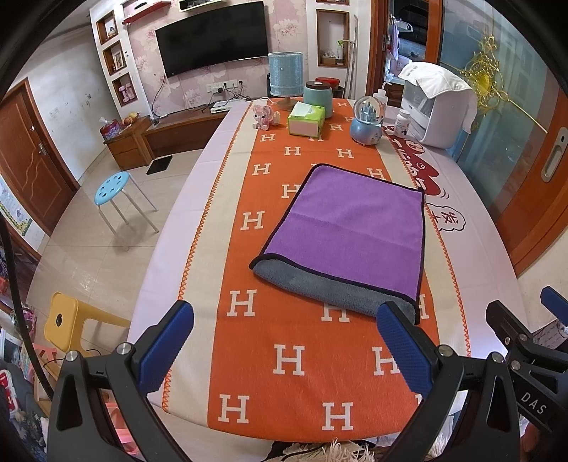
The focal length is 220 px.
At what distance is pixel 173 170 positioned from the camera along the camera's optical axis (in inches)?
74.38

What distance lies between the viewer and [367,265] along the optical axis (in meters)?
0.367

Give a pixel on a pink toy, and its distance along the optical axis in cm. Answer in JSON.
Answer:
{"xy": [265, 116], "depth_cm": 65.1}

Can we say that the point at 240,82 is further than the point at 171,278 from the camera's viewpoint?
Yes

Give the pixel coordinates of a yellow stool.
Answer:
(66, 320)

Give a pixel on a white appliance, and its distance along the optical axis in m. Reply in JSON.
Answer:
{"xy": [437, 107], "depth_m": 0.468}

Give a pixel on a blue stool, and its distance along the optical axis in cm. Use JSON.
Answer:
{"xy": [112, 185], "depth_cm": 110.3}

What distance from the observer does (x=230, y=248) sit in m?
0.411

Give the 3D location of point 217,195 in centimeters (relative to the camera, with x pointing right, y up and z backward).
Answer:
(-15.6, 10.9, -50.2)

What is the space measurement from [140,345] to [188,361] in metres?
0.283

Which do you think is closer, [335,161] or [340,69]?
[335,161]

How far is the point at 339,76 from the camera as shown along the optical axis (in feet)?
5.282

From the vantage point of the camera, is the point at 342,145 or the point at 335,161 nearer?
the point at 335,161

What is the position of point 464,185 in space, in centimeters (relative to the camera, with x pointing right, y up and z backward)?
(57.9, 17.5, -49.9)

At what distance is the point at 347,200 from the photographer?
1.503 ft

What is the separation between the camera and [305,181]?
496mm

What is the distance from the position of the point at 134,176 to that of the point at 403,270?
2582 mm

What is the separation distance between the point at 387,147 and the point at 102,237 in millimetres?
2192

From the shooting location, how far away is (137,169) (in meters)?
2.029

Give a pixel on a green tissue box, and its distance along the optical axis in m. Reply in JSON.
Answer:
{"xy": [306, 119], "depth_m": 0.594}

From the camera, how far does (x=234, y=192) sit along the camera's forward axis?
504 millimetres

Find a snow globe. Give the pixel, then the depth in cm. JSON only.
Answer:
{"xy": [367, 121], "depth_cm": 55.1}

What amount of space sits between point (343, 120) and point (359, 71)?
1.304 metres
